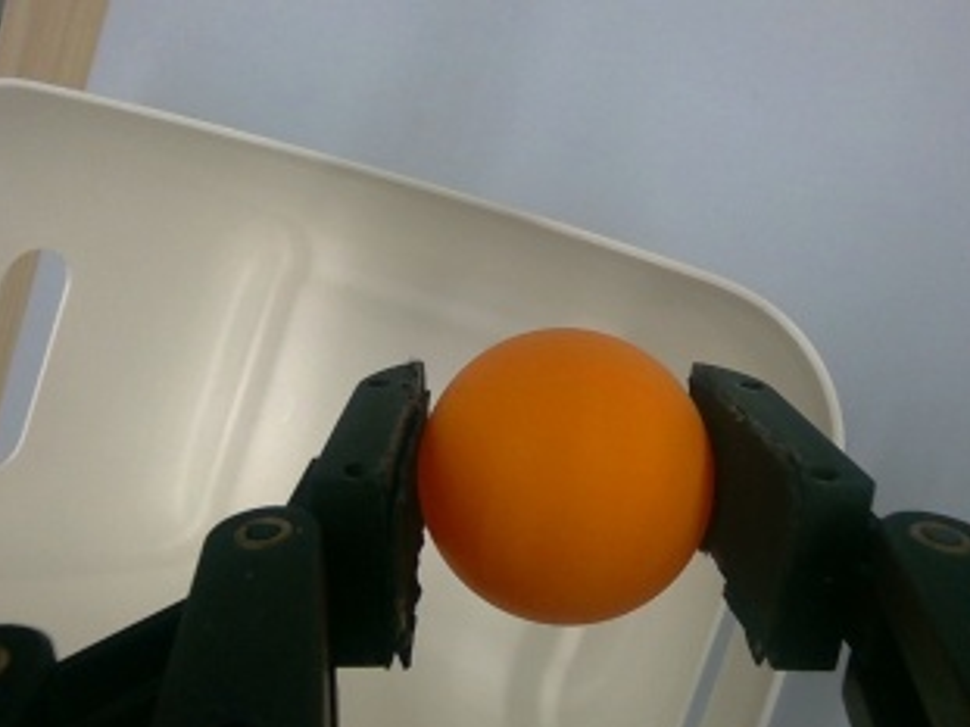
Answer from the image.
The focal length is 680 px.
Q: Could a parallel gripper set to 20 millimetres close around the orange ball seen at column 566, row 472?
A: No
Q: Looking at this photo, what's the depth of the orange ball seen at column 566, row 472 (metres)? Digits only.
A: 0.079
